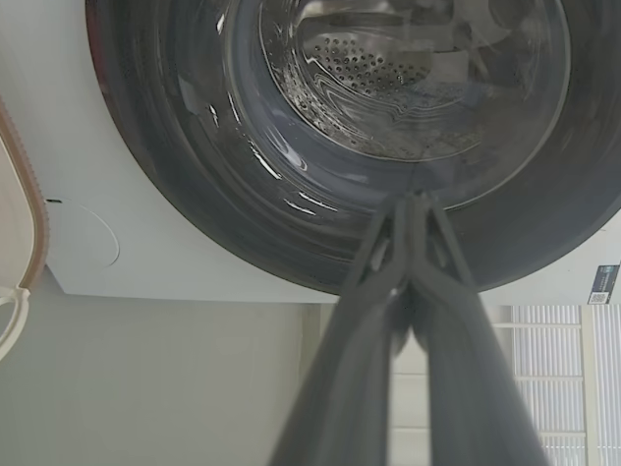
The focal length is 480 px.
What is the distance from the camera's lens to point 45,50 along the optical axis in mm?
484

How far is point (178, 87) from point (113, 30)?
0.207 feet

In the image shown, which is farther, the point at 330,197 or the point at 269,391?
the point at 269,391

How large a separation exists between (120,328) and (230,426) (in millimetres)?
541

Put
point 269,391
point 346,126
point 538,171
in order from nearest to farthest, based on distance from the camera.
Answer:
point 538,171
point 346,126
point 269,391

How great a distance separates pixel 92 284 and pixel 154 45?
388 mm

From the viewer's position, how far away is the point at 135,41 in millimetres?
421

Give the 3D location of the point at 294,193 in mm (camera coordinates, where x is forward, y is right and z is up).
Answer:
(514, -17, 41)

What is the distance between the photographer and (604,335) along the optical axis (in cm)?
187.4

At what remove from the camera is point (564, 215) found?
43.5cm

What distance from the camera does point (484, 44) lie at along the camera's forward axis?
1.343ft

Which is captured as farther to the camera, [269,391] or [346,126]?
[269,391]

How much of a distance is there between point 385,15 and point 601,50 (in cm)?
19.6

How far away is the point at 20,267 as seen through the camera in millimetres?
514

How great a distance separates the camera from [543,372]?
1.923m

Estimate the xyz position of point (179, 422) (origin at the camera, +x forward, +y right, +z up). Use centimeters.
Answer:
(110.1, -25.2, -37.4)

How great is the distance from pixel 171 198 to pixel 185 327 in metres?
0.642

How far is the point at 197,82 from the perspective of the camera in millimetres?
445

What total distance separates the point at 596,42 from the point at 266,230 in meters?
0.361

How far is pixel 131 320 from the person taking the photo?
0.928m

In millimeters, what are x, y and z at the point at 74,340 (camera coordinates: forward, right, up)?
(805, -329, -150)

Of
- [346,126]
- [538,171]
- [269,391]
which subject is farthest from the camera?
[269,391]
